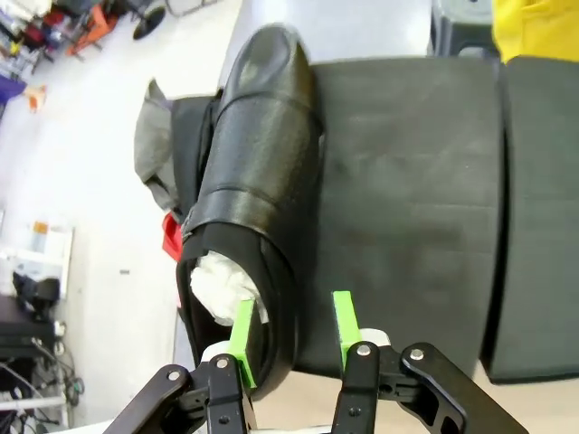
Operator: Which is the far one, the surface at 84,93 or the surface at 556,143?
Robot: The surface at 84,93.
Operator: Out of the surface at 136,70 and the surface at 85,77, which is closer in?
Robot: The surface at 136,70.
Operator: Out of the surface at 152,152 and the surface at 327,355, which one is the farther away?
Robot: The surface at 152,152.
Operator: Let me know the depth of the surface at 59,93. Use m.
Robot: 2.66 meters.
Operator: Estimate the real-world distance between the surface at 59,93 and the surface at 84,93. Use m.
Robot: 0.68 meters.
